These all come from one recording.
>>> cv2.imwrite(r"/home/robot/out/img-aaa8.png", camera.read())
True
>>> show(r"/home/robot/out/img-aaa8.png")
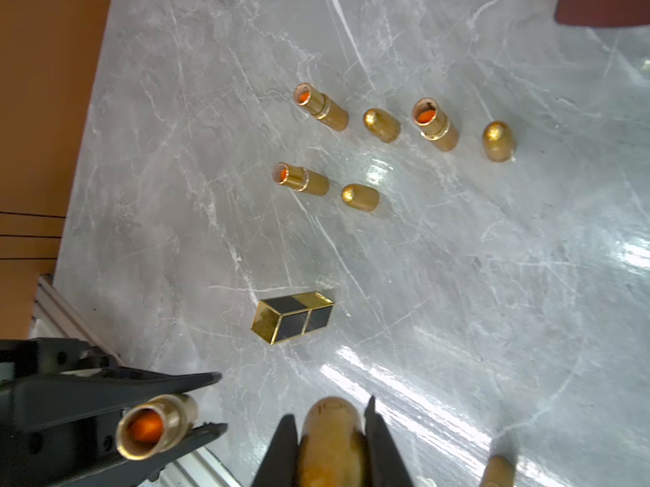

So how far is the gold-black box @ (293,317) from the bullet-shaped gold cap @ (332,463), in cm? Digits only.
18.4
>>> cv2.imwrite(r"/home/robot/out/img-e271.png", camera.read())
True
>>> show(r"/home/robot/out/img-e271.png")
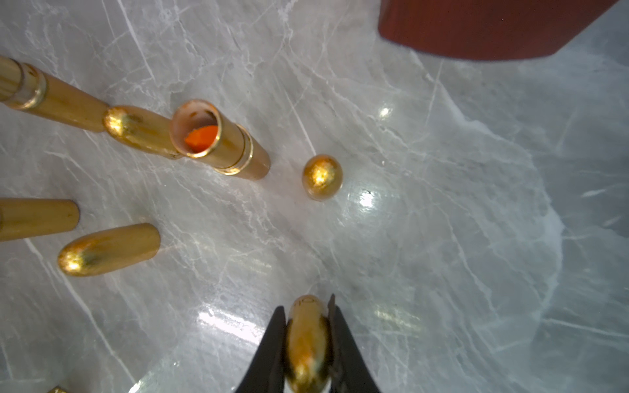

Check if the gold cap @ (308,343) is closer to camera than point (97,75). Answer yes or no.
yes
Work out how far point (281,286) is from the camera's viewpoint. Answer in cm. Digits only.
12.0
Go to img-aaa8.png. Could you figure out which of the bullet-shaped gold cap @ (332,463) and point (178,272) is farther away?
point (178,272)
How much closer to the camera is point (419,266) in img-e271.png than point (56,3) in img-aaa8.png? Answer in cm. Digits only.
39.7
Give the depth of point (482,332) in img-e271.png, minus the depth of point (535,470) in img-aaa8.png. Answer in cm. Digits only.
-11.3
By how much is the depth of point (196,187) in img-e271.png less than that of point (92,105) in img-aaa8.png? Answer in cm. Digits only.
43.0
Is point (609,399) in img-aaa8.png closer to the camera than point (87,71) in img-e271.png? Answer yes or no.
no
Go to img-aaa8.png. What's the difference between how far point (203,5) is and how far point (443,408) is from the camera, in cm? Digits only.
16.1
